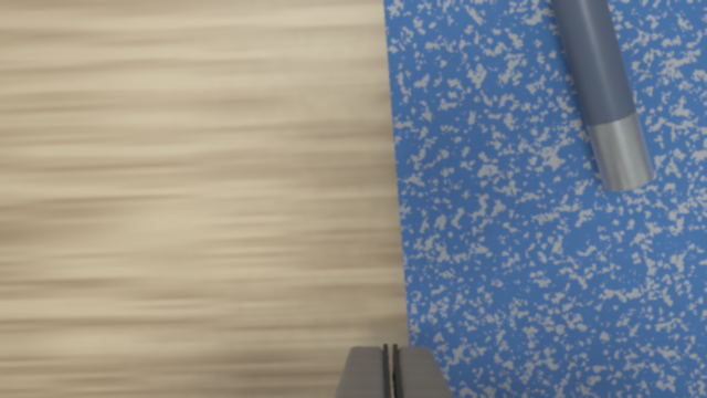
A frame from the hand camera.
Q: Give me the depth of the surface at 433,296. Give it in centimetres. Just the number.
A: 14.6
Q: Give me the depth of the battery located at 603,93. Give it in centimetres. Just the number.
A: 12.5
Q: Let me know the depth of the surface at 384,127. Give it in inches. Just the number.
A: 5.5
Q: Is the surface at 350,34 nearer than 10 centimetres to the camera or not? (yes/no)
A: No.
